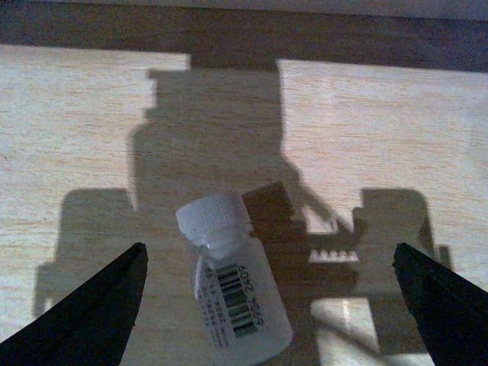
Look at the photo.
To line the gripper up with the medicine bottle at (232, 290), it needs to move 1 cm left.
